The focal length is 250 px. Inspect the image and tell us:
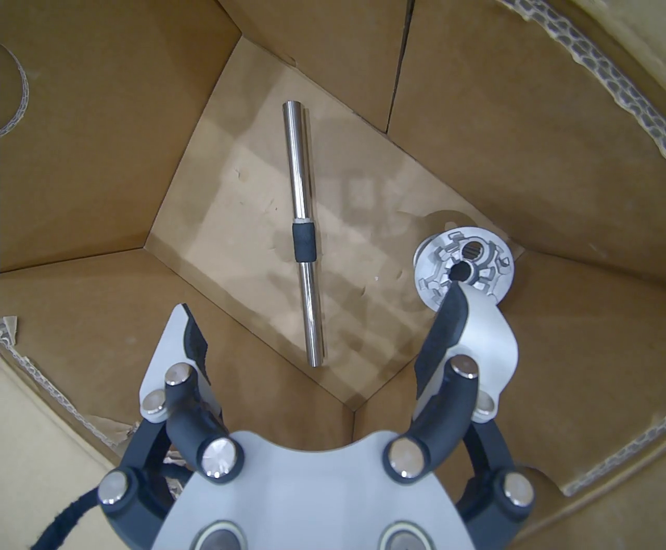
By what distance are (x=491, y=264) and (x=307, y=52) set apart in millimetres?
183

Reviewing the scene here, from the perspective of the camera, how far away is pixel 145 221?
0.235 m

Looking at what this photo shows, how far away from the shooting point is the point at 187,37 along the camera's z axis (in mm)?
149

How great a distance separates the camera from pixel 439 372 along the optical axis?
7.6 centimetres

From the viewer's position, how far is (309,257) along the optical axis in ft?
0.693

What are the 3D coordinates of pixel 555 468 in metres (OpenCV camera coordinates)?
(0.104, 0.084, 0.102)

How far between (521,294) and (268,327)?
220 mm

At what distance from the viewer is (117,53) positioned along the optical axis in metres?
0.123

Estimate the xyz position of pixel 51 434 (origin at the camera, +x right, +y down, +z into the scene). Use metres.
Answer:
(-0.143, 0.081, 0.121)

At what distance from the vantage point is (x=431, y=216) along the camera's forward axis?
0.652 feet

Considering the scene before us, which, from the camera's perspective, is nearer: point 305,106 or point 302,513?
point 302,513

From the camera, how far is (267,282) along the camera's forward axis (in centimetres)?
24.1

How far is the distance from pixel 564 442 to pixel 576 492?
21 mm

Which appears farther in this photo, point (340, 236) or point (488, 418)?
point (340, 236)

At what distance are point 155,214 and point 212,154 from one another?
8.2cm

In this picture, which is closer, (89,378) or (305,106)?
(89,378)

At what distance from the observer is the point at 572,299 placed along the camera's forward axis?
14.3cm

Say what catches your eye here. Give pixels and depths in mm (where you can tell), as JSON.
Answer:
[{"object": "shiny metal rod", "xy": [302, 208], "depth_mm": 204}, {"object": "round metal disc", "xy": [468, 261]}]
